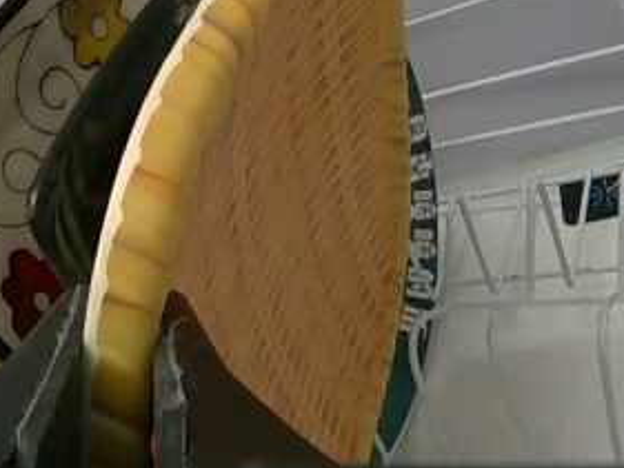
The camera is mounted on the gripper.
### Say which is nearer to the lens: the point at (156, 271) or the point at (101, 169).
The point at (156, 271)

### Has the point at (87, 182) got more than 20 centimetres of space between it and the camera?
Yes

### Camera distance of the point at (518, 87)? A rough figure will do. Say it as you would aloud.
Forty-eight centimetres

